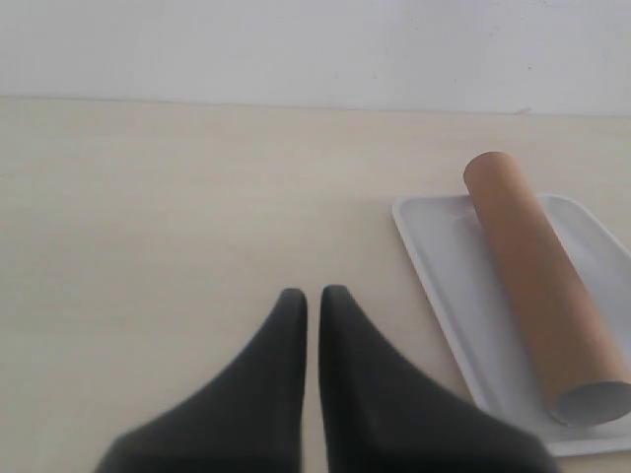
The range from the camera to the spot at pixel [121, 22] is 23.2in.
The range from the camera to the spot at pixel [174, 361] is 12.4in.
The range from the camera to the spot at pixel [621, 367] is 11.0in.
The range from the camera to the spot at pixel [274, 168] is 20.8in.
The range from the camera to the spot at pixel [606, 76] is 26.8in.
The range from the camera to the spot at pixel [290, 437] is 2.3in.
